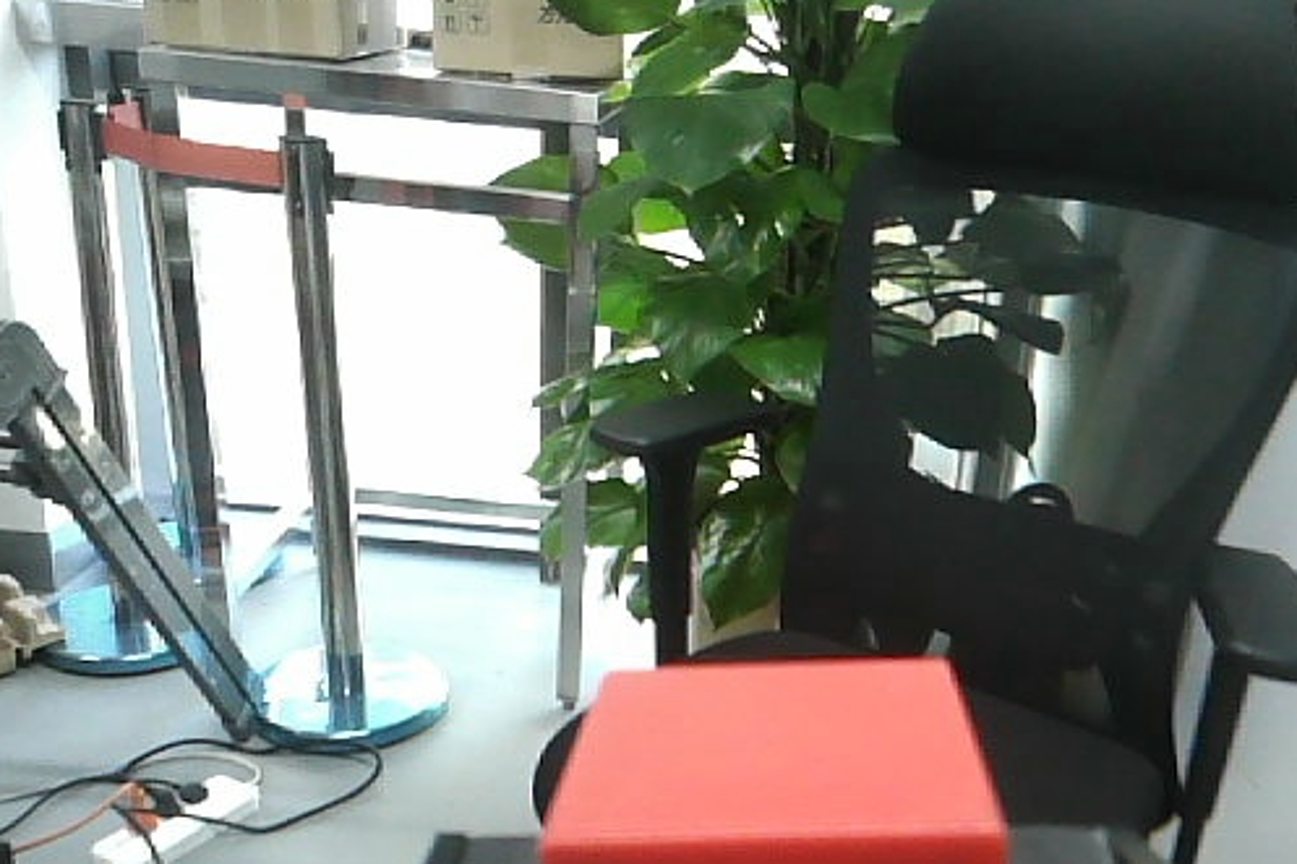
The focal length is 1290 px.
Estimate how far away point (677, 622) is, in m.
1.32
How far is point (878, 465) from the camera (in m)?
1.37
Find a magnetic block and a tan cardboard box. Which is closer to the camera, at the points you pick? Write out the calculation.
Magnetic block: at (776, 841), depth ~ 8.5 cm
Tan cardboard box: at (283, 19), depth ~ 171.2 cm
Compare the depths: 8.5 < 171.2
Answer: magnetic block
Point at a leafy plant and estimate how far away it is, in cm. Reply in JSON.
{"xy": [758, 84], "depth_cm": 161.5}
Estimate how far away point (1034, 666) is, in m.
1.34
